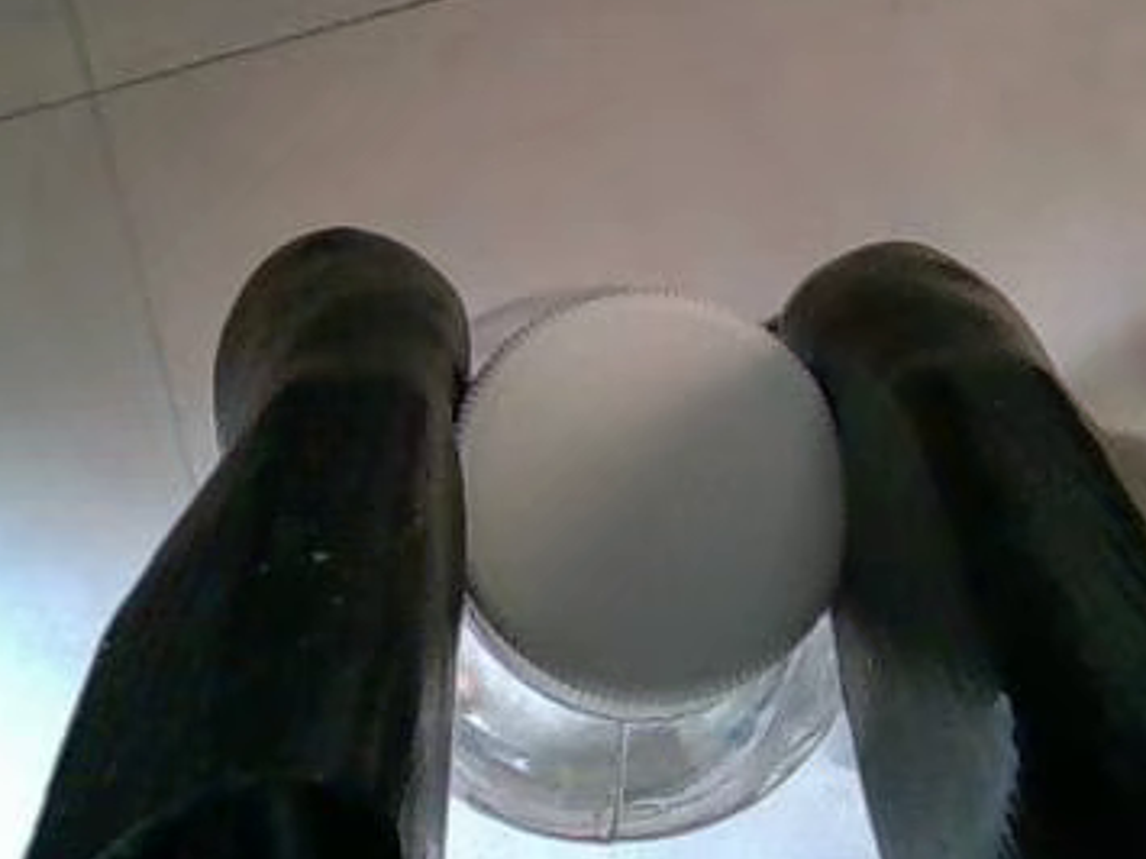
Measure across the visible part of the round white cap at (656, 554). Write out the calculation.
True span ≈ 2.8 cm
Endpoints: (638, 291), (667, 710)
Apparent span = √((667 - 638)² + (710 - 291)²) = 420 px
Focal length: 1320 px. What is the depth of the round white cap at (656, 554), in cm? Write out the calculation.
Depth = focal length × true span / apparent span = 1320 × 2.8 / 420 = 8.8 cm
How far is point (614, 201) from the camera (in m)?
0.657
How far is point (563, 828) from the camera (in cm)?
11.3
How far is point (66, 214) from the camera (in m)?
0.702
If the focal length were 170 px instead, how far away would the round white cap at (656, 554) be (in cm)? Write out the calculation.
Depth = focal length × true span / apparent span = 170 × 2.8 / 420 = 1.1 cm
